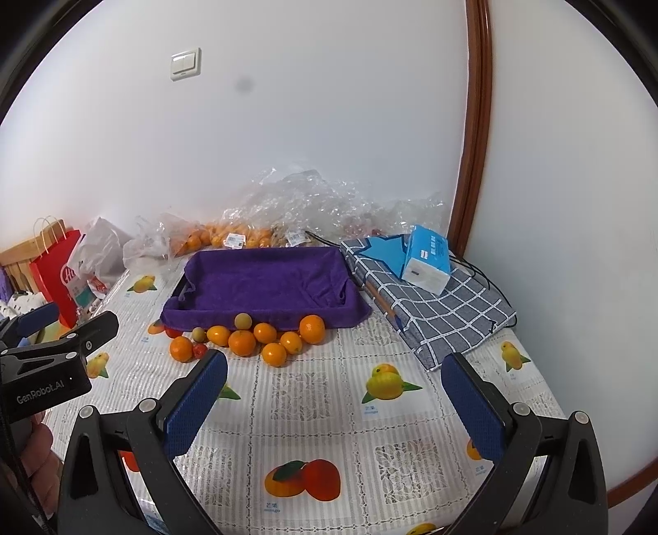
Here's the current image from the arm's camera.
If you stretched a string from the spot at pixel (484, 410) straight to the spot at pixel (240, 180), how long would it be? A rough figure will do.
~71 centimeters.
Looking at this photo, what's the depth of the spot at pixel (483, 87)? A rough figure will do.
~46 centimeters.
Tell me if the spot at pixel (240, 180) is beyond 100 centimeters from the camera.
No.
